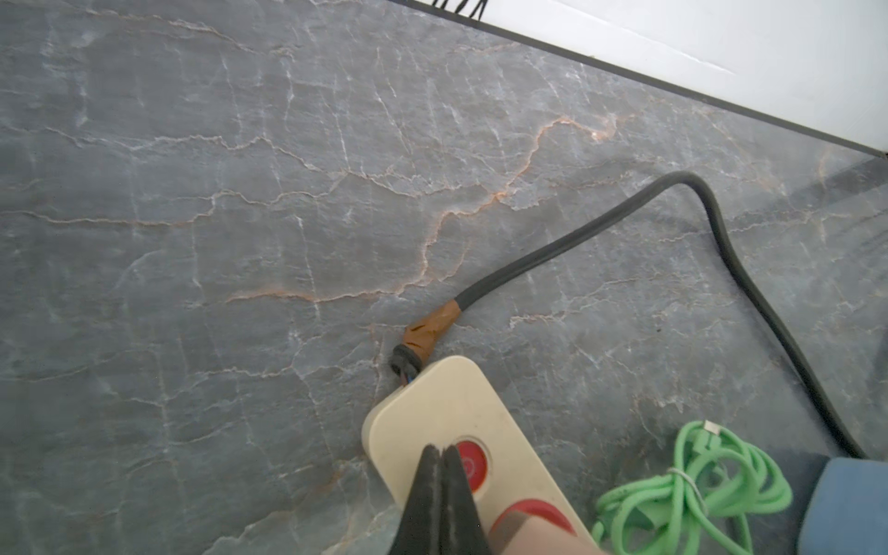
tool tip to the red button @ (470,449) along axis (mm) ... 6
